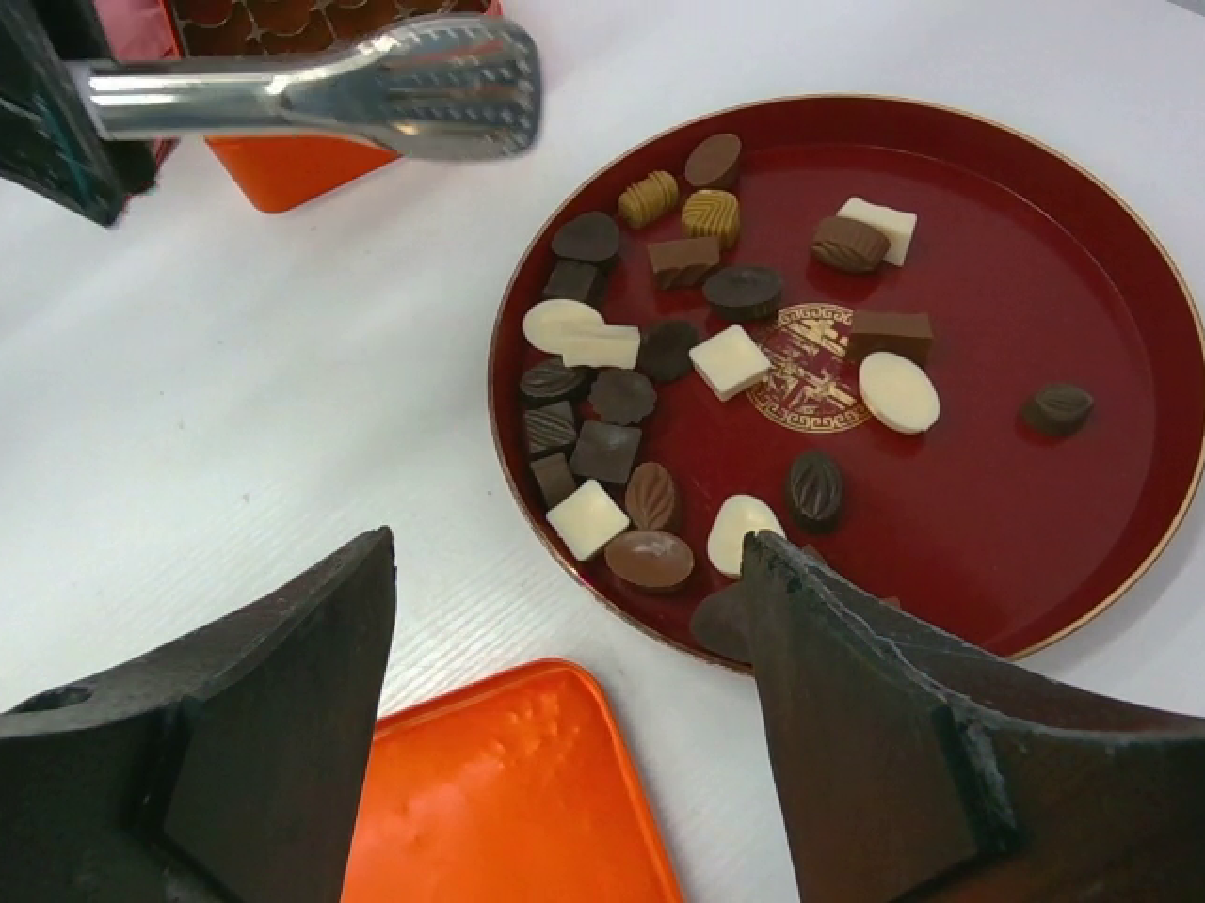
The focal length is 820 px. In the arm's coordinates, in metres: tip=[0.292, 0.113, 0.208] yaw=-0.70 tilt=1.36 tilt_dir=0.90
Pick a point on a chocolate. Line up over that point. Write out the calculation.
Chocolate: at (740, 290)
Where the gripper would land: (650, 718)
Error right in the image ≈ 0.052 m
Error up in the image ≈ 0.189 m
Image right, in the arm's axes = (cos(yaw), sin(yaw)) = (cos(-0.70), sin(-0.70)) = (0.765, -0.644)
Image up, in the arm's axes = (-sin(yaw), cos(yaw)) = (0.644, 0.765)
Move = error right * image right + error up * image up = 0.052 * (0.765, -0.644) + 0.189 * (0.644, 0.765) = (0.161, 0.111) m
Target = tip + move = (0.292, 0.113) + (0.161, 0.111) = (0.453, 0.224) m
Length of the move = sqrt(0.161^2 + 0.111^2) = 0.196 m
Already lined up (within 0.02 m)? 0.196 >= 0.02, so no
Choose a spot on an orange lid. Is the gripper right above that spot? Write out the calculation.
Orange lid: at (503, 817)
Where the gripper would land: (650, 718)
Error right in the image ≈ -0.059 m
Error up in the image ≈ -0.035 m
Image right, in the arm's axes = (cos(yaw), sin(yaw)) = (cos(-0.70), sin(-0.70)) = (0.765, -0.644)
Image up, in the arm's axes = (-sin(yaw), cos(yaw)) = (0.644, 0.765)
Move = error right * image right + error up * image up = -0.059 * (0.765, -0.644) + (-0.035) * (0.644, 0.765) = (-0.068, 0.011) m
Target = tip + move = (0.292, 0.113) + (-0.068, 0.011) = (0.224, 0.124) m
Length of the move = sqrt((-0.068)^2 + 0.011^2) = 0.069 m
Lined up (within 0.02 m)? 0.069 >= 0.02, so no
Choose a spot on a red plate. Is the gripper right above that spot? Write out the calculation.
Red plate: at (1008, 525)
Where the gripper would land: (650, 718)
Error right in the image ≈ 0.149 m
Error up in the image ≈ 0.070 m
Image right, in the arm's axes = (cos(yaw), sin(yaw)) = (cos(-0.70), sin(-0.70)) = (0.765, -0.644)
Image up, in the arm's axes = (-sin(yaw), cos(yaw)) = (0.644, 0.765)
Move = error right * image right + error up * image up = 0.149 * (0.765, -0.644) + 0.070 * (0.644, 0.765) = (0.159, -0.042) m
Target = tip + move = (0.292, 0.113) + (0.159, -0.042) = (0.451, 0.071) m
Length of the move = sqrt(0.159^2 + (-0.042)^2) = 0.164 m
Lined up (within 0.02 m)? 0.164 >= 0.02, so no
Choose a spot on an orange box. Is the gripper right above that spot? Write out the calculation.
Orange box: at (298, 168)
Where the gripper would land: (650, 718)
Error right in the image ≈ -0.187 m
Error up in the image ≈ 0.308 m
Image right, in the arm's axes = (cos(yaw), sin(yaw)) = (cos(-0.70), sin(-0.70)) = (0.765, -0.644)
Image up, in the arm's axes = (-sin(yaw), cos(yaw)) = (0.644, 0.765)
Move = error right * image right + error up * image up = -0.187 * (0.765, -0.644) + 0.308 * (0.644, 0.765) = (0.055, 0.356) m
Target = tip + move = (0.292, 0.113) + (0.055, 0.356) = (0.347, 0.469) m
Length of the move = sqrt(0.055^2 + 0.356^2) = 0.360 m
Lined up (within 0.02 m)? 0.360 >= 0.02, so no
